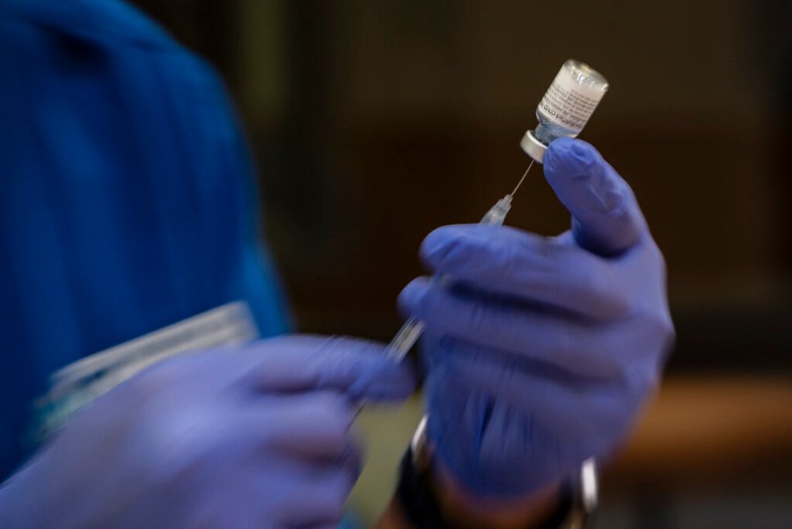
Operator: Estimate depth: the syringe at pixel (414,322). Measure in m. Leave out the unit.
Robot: 0.440
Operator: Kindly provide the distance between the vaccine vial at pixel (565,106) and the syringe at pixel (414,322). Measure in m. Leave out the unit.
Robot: 0.090
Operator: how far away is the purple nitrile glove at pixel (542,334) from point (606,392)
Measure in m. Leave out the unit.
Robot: 0.037
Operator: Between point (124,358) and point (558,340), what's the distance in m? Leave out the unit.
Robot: 0.165
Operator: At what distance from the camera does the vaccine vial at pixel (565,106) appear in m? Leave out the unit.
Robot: 0.419
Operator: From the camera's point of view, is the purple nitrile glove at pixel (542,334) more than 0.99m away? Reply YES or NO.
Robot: NO
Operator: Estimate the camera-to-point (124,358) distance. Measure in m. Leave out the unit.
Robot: 0.473
